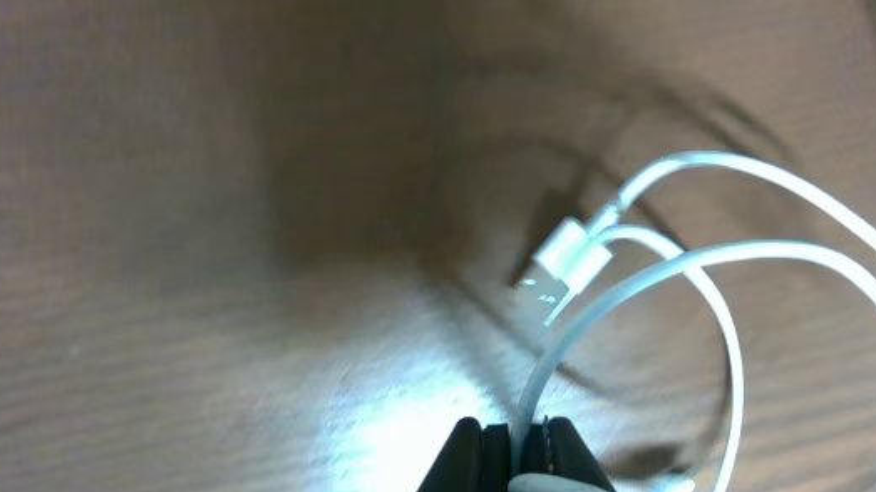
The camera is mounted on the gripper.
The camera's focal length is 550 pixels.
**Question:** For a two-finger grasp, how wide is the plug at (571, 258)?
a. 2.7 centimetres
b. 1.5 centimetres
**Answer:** b.

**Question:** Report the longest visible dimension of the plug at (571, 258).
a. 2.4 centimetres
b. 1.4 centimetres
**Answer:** a.

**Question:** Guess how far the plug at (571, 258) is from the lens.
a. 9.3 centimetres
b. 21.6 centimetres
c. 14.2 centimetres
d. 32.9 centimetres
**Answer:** c.

